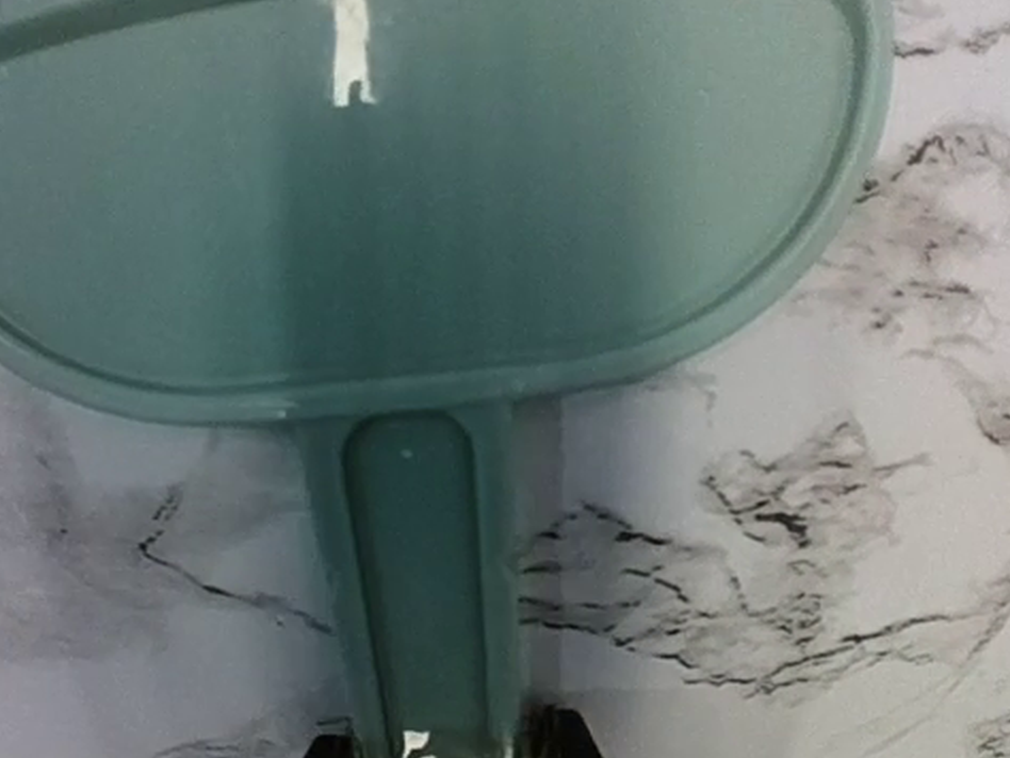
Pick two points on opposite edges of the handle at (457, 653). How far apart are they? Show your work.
Actual size ≈ 2.1 cm
Edge pixels: (348, 663), (516, 648)
Size in the image = sqrt((516 - 348)^2 + (663 - 648)^2) = 169 px
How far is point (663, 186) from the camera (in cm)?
7.2
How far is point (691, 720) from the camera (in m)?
0.095
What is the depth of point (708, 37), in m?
0.067
